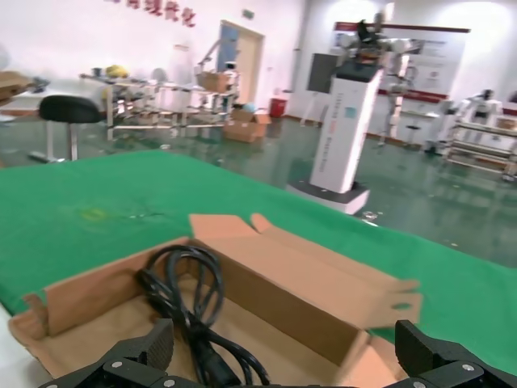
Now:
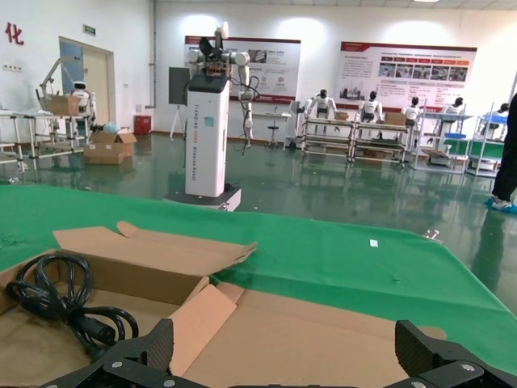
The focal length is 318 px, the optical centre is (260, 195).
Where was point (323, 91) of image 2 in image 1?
[487, 92]
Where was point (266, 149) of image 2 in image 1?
[401, 150]
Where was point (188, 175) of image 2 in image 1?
[316, 166]
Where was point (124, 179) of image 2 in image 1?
[252, 158]
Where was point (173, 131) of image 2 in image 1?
[305, 118]
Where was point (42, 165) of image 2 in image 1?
[188, 133]
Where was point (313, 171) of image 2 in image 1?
[454, 184]
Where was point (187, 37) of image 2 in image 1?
[337, 23]
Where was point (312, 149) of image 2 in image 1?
[456, 158]
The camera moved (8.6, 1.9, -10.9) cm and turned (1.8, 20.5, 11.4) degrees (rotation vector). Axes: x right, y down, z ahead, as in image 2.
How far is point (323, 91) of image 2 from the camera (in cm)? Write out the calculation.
Same point in image 1: (487, 92)
Lens distortion: small
With the camera's turn undone = (487, 92) rotated by (-1.8, -20.5, -11.4) degrees = (326, 91)
Parallax in x = 326 - 323 = 3 px, too small to triangulate
Depth by eye: about 641.3 cm
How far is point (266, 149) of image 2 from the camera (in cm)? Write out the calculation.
Same point in image 1: (401, 150)
Lens distortion: small
With the camera's turn undone = (401, 150) rotated by (-1.8, -20.5, -11.4) degrees = (270, 149)
Parallax in x = 270 - 266 = 4 px, too small to triangulate
Depth by eye: about 653.3 cm
